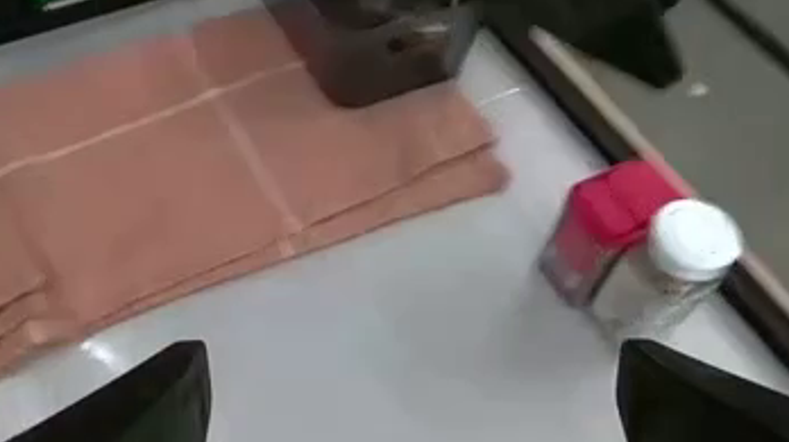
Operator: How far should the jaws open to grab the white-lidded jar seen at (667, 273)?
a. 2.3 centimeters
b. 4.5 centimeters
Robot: b
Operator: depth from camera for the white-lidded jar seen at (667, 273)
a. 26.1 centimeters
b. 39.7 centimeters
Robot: b
